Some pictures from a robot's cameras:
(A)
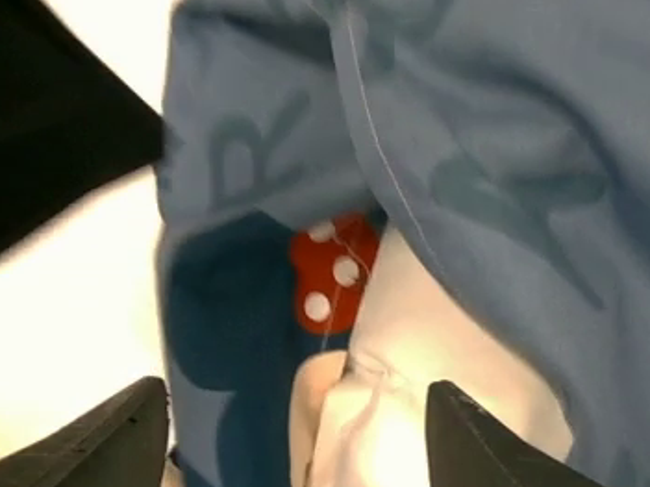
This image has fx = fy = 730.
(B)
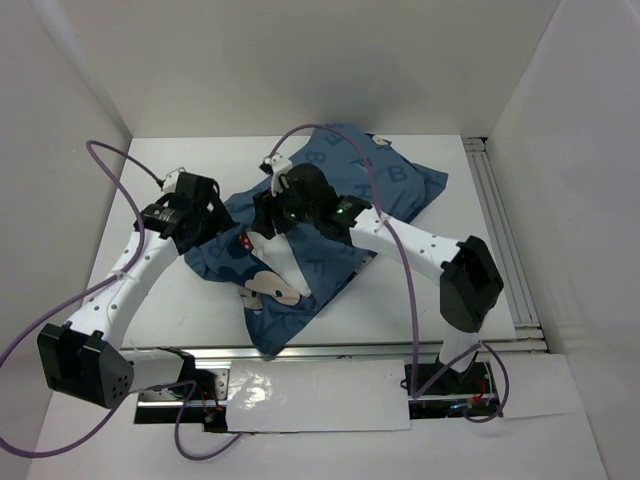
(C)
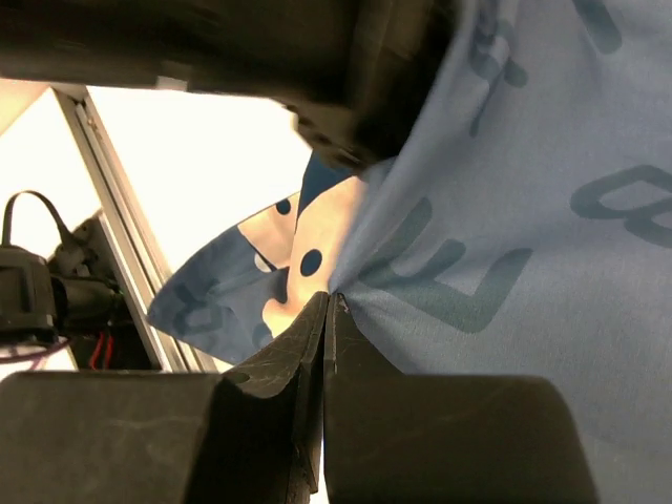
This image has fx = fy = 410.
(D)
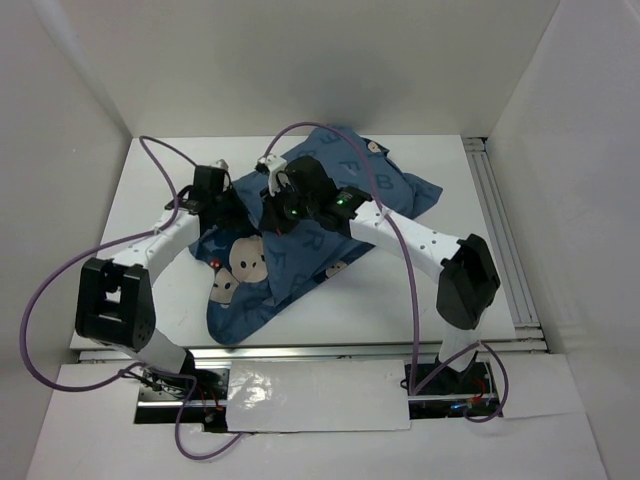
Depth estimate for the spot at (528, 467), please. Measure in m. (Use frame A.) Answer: 0.094 m.
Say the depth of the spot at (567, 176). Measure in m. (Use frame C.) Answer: 0.207 m.
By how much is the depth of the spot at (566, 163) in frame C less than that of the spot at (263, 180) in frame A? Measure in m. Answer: 0.077 m.
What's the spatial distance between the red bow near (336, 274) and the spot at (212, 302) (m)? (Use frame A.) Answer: 0.047 m.
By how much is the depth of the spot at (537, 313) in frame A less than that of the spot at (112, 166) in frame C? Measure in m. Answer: 0.269 m.
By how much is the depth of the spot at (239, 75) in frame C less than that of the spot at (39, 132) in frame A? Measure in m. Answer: 0.026 m.
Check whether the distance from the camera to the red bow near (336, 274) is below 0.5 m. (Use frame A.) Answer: Yes.
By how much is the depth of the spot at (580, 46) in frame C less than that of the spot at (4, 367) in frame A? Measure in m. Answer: 0.182 m.
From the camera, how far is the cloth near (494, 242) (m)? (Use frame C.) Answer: 0.201 m.
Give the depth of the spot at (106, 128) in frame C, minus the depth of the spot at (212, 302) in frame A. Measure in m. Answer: 0.216 m.
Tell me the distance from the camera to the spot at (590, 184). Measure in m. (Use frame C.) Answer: 0.206 m.
